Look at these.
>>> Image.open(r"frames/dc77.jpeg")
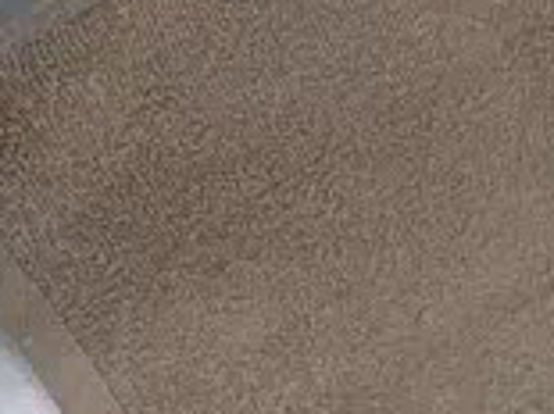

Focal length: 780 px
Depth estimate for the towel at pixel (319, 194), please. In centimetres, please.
24.5 cm
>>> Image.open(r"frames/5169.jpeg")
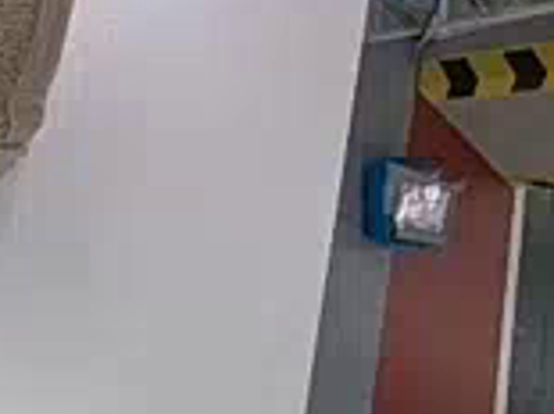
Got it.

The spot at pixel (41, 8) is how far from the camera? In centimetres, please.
22.8 cm
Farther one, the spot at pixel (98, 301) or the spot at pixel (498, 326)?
the spot at pixel (498, 326)
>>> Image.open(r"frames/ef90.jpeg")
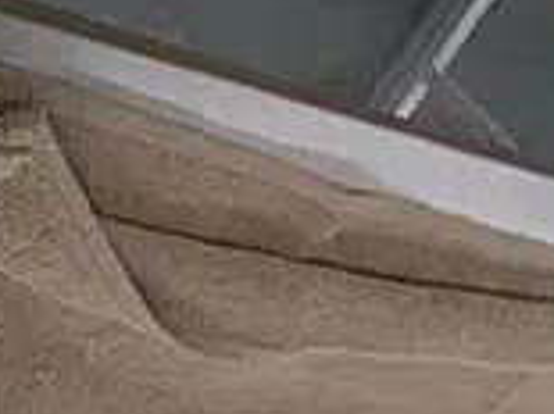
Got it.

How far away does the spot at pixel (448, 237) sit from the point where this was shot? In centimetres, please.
34.7 cm
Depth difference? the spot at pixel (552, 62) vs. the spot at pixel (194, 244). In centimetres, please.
100.8 cm
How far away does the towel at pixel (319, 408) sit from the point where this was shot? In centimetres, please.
38.4 cm
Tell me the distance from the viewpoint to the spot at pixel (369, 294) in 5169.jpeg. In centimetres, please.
201.2 cm
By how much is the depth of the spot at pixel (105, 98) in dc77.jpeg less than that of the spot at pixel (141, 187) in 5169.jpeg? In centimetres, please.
6.2 cm
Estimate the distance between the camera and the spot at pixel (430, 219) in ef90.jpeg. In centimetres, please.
33.2 cm
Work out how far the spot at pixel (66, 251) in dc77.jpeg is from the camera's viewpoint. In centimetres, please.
21.8 cm
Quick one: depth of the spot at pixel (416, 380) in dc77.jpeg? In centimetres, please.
28.1 cm
